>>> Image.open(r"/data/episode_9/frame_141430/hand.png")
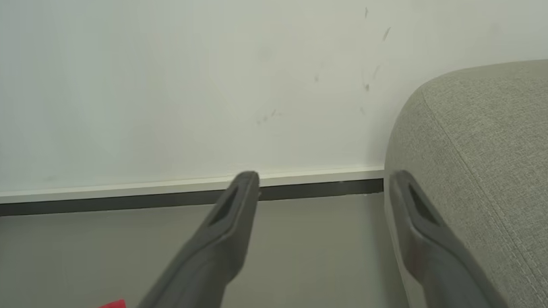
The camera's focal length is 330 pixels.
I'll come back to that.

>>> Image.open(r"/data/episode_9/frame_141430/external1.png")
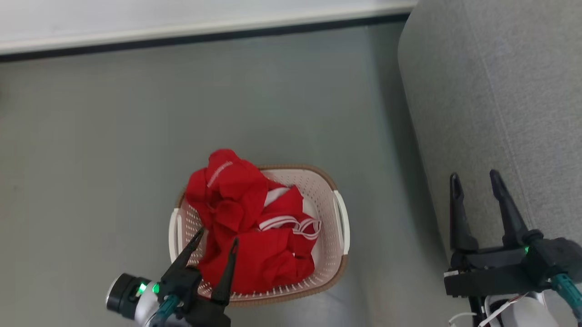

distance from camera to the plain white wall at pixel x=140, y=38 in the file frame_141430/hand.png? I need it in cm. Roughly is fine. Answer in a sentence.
The camera sees the plain white wall at pixel x=140, y=38 in the file frame_141430/hand.png at a depth of 59 cm.
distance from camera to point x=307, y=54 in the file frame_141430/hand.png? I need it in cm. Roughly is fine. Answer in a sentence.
The distance from the camera to point x=307, y=54 in the file frame_141430/hand.png is 57 cm.
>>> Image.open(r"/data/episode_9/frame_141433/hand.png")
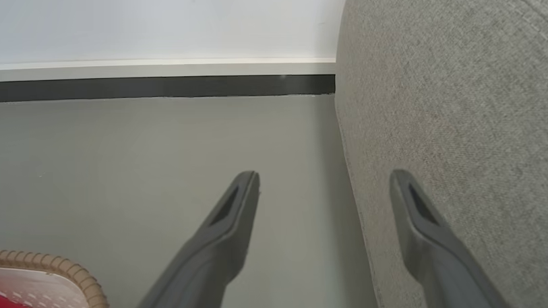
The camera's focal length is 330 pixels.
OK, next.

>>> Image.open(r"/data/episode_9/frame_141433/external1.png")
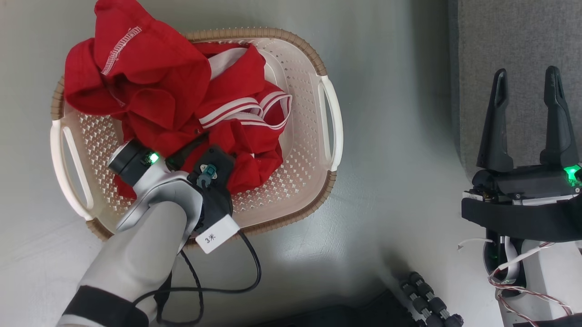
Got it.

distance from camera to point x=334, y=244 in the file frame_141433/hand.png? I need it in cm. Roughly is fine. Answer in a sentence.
Point x=334, y=244 in the file frame_141433/hand.png has a depth from the camera of 40 cm.
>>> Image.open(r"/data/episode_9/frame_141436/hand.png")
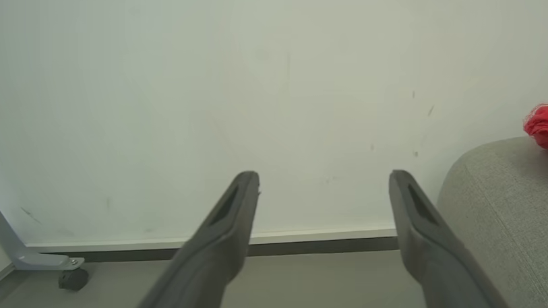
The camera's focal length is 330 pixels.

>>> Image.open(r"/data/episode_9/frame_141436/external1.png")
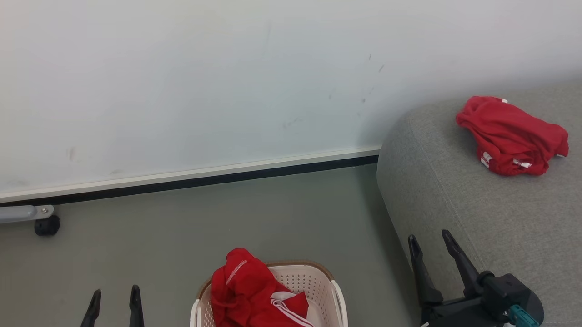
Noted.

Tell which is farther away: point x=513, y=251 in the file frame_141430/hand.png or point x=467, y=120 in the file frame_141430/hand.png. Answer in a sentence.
Depth comparison of point x=513, y=251 in the file frame_141430/hand.png and point x=467, y=120 in the file frame_141430/hand.png: the farther is point x=467, y=120 in the file frame_141430/hand.png.
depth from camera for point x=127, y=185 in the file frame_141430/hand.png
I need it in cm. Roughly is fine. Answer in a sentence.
From the lens, point x=127, y=185 in the file frame_141430/hand.png is about 77 cm away.
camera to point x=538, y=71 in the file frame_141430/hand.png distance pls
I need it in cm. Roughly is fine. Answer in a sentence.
The distance between the lens and point x=538, y=71 in the file frame_141430/hand.png is 34 cm.
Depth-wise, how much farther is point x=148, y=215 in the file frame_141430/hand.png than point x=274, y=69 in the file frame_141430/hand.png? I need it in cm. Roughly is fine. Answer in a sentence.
Relative to point x=274, y=69 in the file frame_141430/hand.png, point x=148, y=215 in the file frame_141430/hand.png is further back by 20 cm.
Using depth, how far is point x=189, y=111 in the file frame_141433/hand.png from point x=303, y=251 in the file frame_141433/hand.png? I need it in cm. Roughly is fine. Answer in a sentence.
As the crow flies, point x=189, y=111 in the file frame_141433/hand.png to point x=303, y=251 in the file frame_141433/hand.png is 31 cm.
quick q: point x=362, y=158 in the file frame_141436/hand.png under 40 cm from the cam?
no
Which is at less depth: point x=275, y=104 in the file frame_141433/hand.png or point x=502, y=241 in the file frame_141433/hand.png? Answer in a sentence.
Of point x=275, y=104 in the file frame_141433/hand.png and point x=502, y=241 in the file frame_141433/hand.png, the one in front from the camera's view is point x=502, y=241 in the file frame_141433/hand.png.
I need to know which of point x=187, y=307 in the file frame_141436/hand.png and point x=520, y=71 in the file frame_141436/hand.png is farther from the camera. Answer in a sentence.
Given point x=187, y=307 in the file frame_141436/hand.png and point x=520, y=71 in the file frame_141436/hand.png, the farther one from the lens is point x=520, y=71 in the file frame_141436/hand.png.
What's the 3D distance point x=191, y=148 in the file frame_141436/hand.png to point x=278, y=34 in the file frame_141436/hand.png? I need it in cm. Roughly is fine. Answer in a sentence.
Measured in 3D, the distance from point x=191, y=148 in the file frame_141436/hand.png to point x=278, y=34 in the file frame_141436/hand.png is 33 cm.
